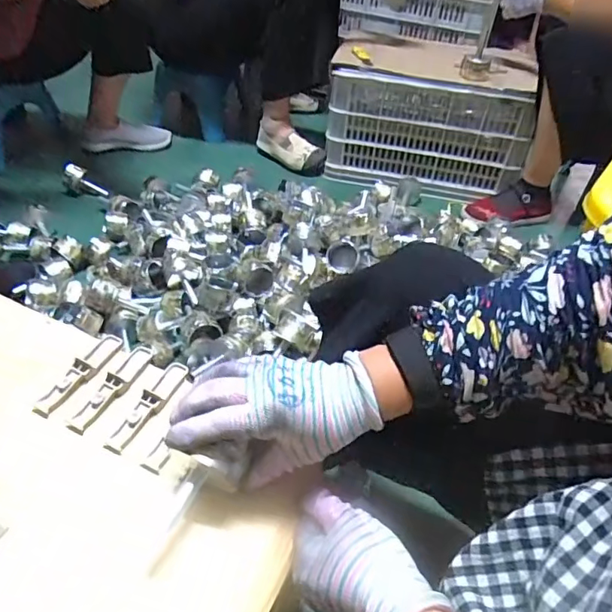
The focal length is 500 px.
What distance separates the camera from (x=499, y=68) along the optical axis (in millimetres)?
1182

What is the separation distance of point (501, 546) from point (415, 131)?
1.06 meters

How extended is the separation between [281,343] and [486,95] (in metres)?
0.78

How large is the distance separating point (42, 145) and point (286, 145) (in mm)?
627

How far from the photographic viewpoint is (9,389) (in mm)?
471

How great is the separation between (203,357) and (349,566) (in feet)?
1.76

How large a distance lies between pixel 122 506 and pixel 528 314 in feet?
1.11

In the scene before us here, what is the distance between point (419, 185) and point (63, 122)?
3.077ft

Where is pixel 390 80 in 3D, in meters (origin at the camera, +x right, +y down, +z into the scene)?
(0.196, -0.520, 1.156)

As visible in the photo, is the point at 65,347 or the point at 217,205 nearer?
the point at 65,347

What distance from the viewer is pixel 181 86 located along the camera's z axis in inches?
53.85

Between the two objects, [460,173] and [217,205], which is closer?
[217,205]

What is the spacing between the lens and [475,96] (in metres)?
1.13

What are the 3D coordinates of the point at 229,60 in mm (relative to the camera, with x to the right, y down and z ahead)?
(-210, -675, 1376)

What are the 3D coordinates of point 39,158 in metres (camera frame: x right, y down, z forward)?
(-0.684, -0.379, 1.284)

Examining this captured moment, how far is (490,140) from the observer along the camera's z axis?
120.5cm

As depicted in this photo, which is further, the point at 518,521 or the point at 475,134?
the point at 475,134

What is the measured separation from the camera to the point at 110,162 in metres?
1.38

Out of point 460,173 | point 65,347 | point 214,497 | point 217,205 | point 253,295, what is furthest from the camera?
point 460,173

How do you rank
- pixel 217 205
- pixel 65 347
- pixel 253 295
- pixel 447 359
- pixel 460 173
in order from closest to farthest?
pixel 447 359 → pixel 65 347 → pixel 253 295 → pixel 217 205 → pixel 460 173

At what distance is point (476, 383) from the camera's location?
13.84 inches

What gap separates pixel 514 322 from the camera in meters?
0.34

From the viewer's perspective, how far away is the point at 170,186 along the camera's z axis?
118.0cm
